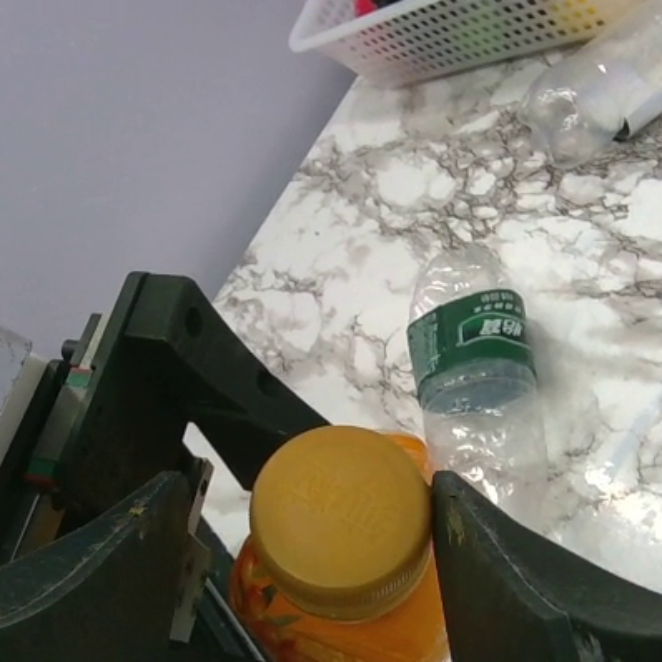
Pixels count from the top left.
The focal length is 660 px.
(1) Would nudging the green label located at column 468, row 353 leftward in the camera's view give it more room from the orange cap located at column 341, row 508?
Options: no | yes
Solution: no
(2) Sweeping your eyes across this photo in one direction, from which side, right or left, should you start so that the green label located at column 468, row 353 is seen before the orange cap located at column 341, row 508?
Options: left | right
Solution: right
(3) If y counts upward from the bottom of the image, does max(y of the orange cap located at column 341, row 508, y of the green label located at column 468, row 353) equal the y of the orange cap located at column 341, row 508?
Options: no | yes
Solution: no
